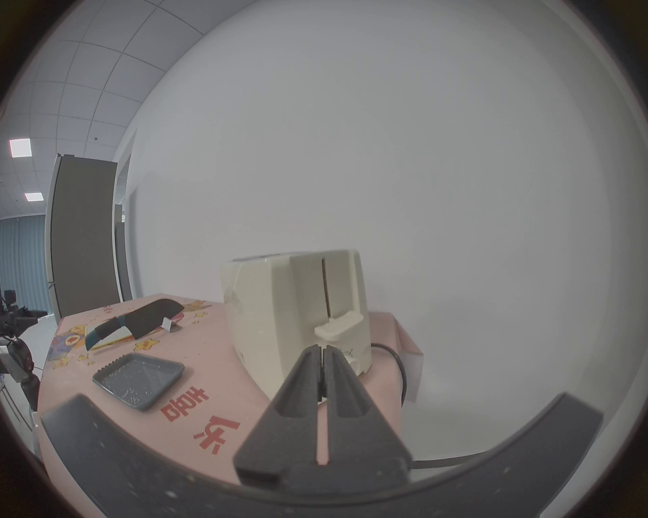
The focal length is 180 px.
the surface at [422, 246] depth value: 34.2 centimetres
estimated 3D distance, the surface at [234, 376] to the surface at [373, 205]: 40.6 centimetres
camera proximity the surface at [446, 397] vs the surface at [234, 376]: The surface at [234, 376]
